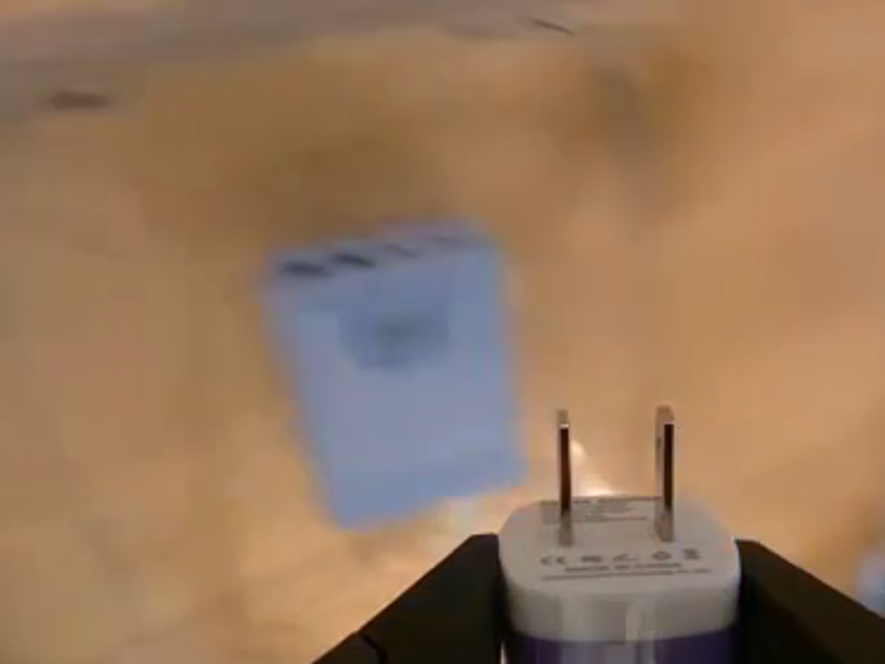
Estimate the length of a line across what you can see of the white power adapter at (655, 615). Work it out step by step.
Real span ~ 2.6 cm
Endpoints: (510, 623), (736, 612)
Apparent span = sqrt((736 - 510)**2 + (623 - 612)**2) = 226 px
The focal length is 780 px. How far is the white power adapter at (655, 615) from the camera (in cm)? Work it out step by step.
Depth = focal length * real span / apparent span = 780 * 2.6 / 226 = 9.0 cm
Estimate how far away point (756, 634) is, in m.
0.088
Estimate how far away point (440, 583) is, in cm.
8.8
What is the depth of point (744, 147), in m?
0.193
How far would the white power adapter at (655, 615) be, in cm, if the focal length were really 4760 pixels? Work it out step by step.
Depth = focal length * real span / apparent span = 4760 * 2.6 / 226 = 54.8 cm
